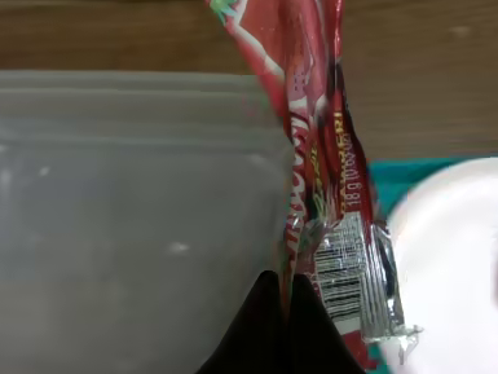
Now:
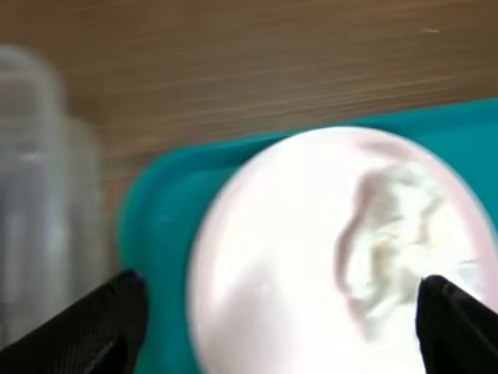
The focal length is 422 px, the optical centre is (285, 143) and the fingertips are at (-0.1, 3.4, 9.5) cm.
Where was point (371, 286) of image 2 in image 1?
out of view
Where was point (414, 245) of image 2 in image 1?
out of view
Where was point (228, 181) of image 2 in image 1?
[405, 196]
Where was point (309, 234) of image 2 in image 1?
[475, 249]
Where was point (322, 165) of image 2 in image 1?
[491, 189]
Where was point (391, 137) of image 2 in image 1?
out of view
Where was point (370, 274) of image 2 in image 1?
out of view
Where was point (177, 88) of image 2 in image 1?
[363, 115]
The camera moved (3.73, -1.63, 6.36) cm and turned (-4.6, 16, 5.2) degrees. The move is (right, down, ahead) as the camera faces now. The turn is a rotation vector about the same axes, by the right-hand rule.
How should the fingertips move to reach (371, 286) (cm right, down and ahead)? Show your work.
In image 1: out of view, so can't triangulate
Depth ≈ 26.1 cm
Right of the camera = (x - centre x) · depth / focal length = (371 - 285) · 26.1 / 422 = 5.3 cm
Down from the camera = (y - centre y) · depth / focal length = (286 - 143) · 26.1 / 422 = 8.8 cm
Offset = (right, down, depth) - fingertips = (5.3, 8.8, 26.1) - (-0.1, 3.4, 9.5) = (5.4, 5.4, 16.6) cm
Between the fingers? no
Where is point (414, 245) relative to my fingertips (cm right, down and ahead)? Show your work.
In image 1: out of view, so can't triangulate
Depth ≈ 26.4 cm
Right of the camera = (x - centre x) · depth / focal length = (414 - 285) · 26.4 / 422 = 8.1 cm
Down from the camera = (y - centre y) · depth / focal length = (245 - 143) · 26.4 / 422 = 6.4 cm
Offset = (right, down, depth) - fingertips = (8.1, 6.4, 26.4) - (-0.1, 3.4, 9.5) = (8.2, 3.0, 16.9) cm
Between the fingers? no
